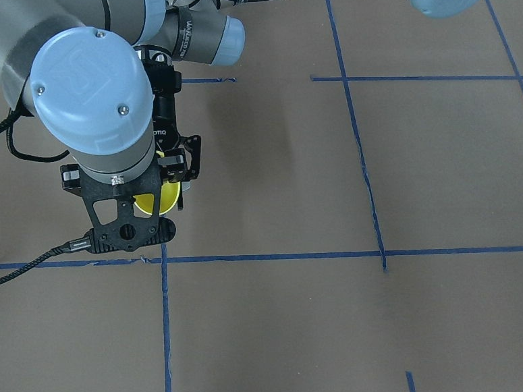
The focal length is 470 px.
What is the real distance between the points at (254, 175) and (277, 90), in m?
0.217
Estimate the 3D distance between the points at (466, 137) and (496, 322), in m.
0.381
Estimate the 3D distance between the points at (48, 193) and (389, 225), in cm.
64.9
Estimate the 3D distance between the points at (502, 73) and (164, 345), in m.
0.956
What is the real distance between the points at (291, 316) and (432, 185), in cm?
39.8
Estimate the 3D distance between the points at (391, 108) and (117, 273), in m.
0.669
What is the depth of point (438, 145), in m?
0.964
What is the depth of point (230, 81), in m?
1.007
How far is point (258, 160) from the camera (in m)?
0.929
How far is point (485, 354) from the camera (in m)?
0.788
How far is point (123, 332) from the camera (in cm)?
78.1
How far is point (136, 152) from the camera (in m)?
0.368
